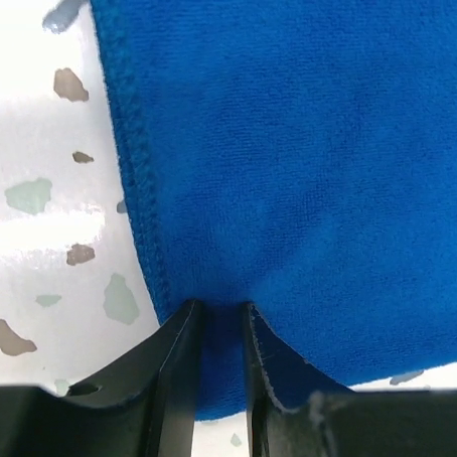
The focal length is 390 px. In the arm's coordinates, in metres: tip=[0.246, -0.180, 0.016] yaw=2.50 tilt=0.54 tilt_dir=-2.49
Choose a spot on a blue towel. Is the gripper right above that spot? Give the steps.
Blue towel: pixel (339, 165)
Going straight down, the gripper lands at: (219, 307)
Error right in the picture: about 0.043 m
Error up in the picture: about 0.052 m
Picture right, in the arm's axes = (cos(yaw), sin(yaw)) = (cos(2.50), sin(2.50)) = (-0.801, 0.598)
Picture up, in the arm's axes = (-sin(yaw), cos(yaw)) = (-0.598, -0.801)
Move = error right * picture right + error up * picture up = 0.043 * (-0.801, 0.598) + 0.052 * (-0.598, -0.801) = (-0.066, -0.016) m
Goal = tip + move = (0.246, -0.180) + (-0.066, -0.016) = (0.180, -0.196) m
Distance to move = sqrt((-0.066)^2 + (-0.016)^2) = 0.068 m
Lined up (within 0.02 m)? 0.068 >= 0.02, so no
